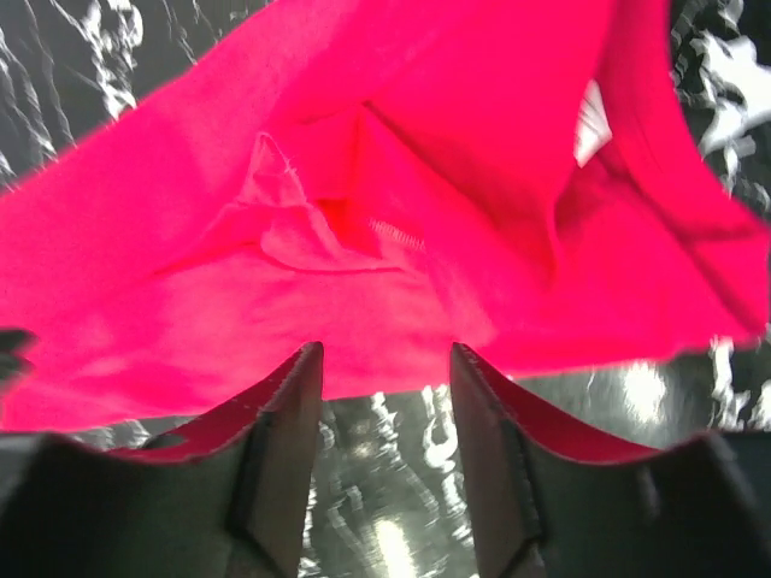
Prompt: Quick one: in the image, is the white label down or up from the creased shirt @ (398, 229)?
Response: Up.

Prompt: left or right: which way does the creased shirt @ (398, 229) go to reach the white label?
Response: Right.

Prompt: Is the white label broader than 0.9 inches?
Response: Nope.

